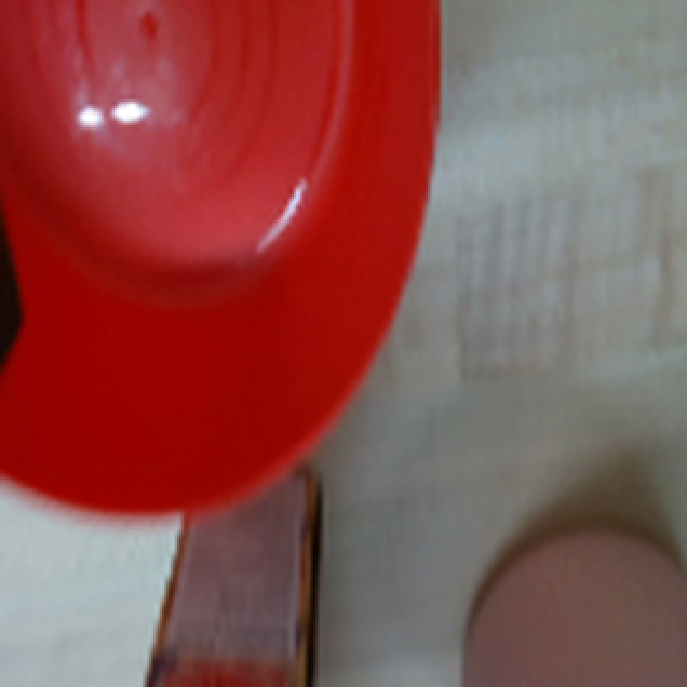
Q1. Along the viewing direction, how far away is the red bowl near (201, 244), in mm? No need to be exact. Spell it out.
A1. one hundred fifty millimetres

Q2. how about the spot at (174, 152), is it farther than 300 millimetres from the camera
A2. nope

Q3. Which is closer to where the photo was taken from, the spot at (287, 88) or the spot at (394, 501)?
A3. the spot at (287, 88)

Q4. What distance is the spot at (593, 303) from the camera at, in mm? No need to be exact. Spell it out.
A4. one hundred sixty-one millimetres

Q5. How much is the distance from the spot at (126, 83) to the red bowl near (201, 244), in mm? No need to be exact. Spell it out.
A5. twenty-nine millimetres

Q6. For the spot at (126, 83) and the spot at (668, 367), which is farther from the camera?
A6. the spot at (668, 367)

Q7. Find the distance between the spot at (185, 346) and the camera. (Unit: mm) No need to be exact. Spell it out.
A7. one hundred forty-seven millimetres

